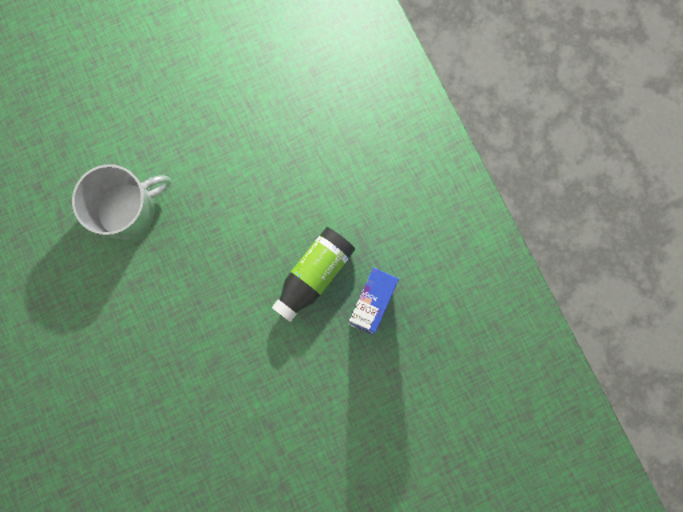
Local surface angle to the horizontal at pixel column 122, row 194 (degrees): 1
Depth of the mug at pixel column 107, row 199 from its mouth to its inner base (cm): 7
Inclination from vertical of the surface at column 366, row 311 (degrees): 90
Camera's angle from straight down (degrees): 8
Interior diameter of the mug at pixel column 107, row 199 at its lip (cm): 8
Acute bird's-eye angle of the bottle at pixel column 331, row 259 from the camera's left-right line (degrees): 52
